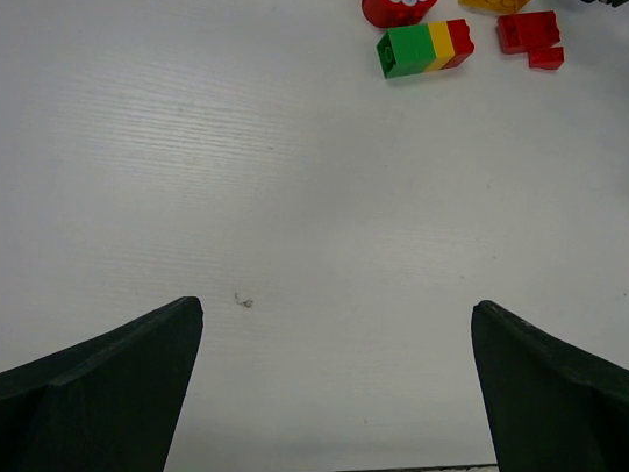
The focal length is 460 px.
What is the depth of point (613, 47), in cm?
48.5
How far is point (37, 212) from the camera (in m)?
0.330
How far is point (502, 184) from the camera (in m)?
0.438
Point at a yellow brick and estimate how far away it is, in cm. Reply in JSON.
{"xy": [438, 28], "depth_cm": 39.3}
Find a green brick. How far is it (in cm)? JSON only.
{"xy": [405, 48], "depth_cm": 38.3}
